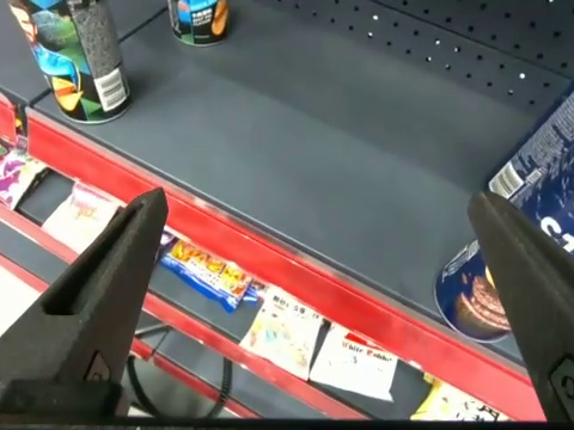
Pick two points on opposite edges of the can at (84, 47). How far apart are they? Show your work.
Physical size ≈ 6.5 cm
Opposite edges: (41, 69), (115, 33)
Size in pixels = √((115 − 41)² + (69 − 33)²) = 82 px
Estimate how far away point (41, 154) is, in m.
0.381
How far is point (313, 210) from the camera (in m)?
0.343
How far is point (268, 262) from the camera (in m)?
0.328
